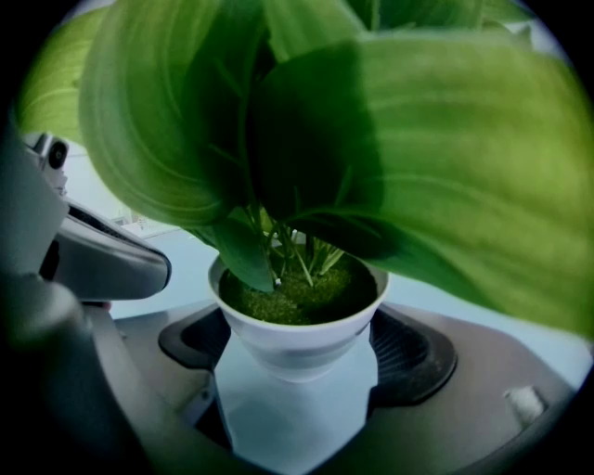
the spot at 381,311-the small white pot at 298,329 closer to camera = small white pot at 298,329
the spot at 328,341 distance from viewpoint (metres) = 0.062
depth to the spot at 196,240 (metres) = 0.400
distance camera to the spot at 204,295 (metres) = 0.170
